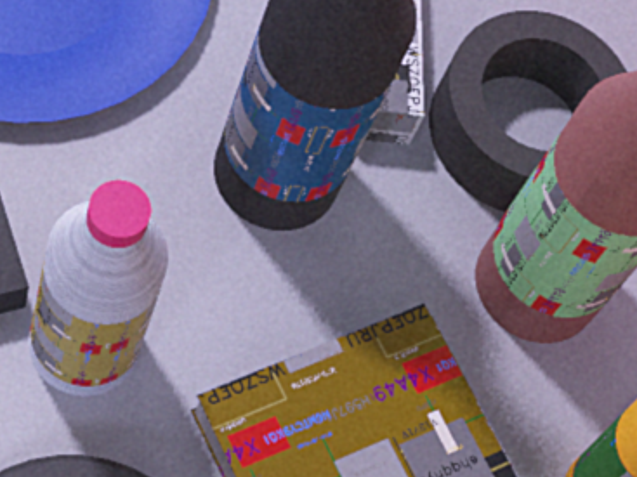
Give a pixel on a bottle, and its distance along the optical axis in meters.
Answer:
(323, 58), 0.955 meters

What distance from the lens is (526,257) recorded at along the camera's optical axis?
106.2 cm

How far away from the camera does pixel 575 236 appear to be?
3.325 ft

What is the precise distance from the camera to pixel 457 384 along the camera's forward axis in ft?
3.549

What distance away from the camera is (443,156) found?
1161mm

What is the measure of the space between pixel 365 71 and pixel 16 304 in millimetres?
246

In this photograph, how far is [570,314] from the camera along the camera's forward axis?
109.2 cm

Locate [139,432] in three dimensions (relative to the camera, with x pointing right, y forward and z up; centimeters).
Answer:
(-9.7, 105.8, -10.5)

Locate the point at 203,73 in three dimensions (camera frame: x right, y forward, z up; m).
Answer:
(-0.069, 1.159, 0.099)

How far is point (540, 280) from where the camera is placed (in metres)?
1.065

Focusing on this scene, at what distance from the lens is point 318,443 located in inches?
41.37

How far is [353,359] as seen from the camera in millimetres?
1075
